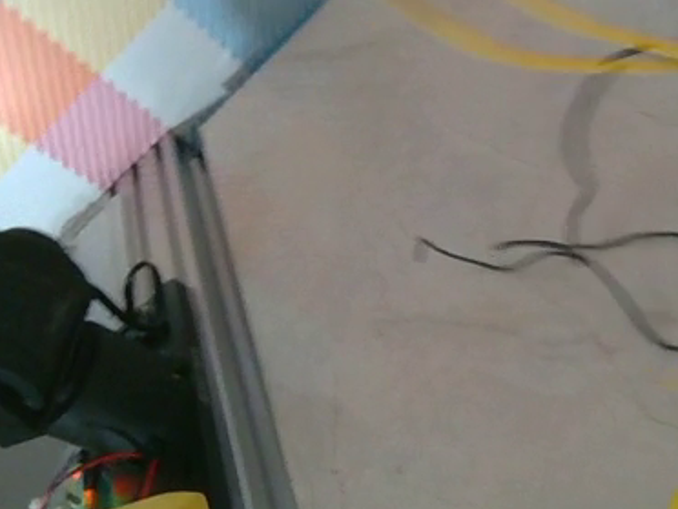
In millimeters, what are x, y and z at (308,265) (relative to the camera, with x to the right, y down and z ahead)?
(-16, 6, 414)

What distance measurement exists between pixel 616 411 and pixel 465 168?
161 mm

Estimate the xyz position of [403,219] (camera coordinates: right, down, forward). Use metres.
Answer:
(0.035, -0.018, 0.377)

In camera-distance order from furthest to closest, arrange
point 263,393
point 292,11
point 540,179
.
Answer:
point 292,11 → point 263,393 → point 540,179

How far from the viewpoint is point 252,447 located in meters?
0.364

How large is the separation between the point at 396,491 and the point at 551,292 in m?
0.103

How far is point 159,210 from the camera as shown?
0.588 metres

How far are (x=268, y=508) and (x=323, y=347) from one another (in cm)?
8.1

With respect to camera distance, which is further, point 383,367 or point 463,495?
point 383,367

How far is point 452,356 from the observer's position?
0.306 m

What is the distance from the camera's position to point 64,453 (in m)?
0.487

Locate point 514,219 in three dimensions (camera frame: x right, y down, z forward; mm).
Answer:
(81, -16, 322)

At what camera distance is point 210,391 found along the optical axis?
0.406 m

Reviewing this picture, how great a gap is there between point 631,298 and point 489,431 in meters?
0.075

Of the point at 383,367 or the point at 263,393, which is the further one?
the point at 263,393

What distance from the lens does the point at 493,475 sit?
0.863ft

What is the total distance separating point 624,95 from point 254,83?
355 millimetres

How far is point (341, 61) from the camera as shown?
1.700 ft

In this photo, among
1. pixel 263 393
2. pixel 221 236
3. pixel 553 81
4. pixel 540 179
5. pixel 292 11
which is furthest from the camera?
pixel 292 11

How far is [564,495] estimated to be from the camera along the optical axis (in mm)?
239

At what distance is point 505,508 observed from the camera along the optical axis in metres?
0.252

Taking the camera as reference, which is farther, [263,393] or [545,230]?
[263,393]

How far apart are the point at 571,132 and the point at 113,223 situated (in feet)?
1.408
